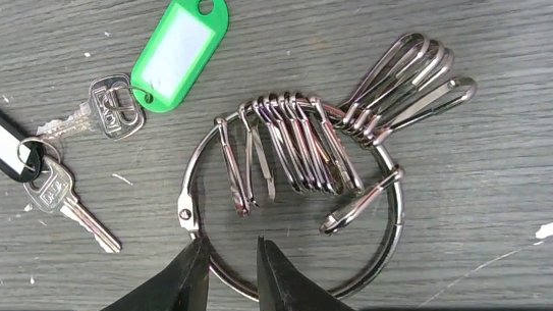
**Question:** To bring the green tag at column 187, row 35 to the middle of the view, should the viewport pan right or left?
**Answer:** left

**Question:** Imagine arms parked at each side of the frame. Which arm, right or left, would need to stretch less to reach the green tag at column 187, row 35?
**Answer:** left

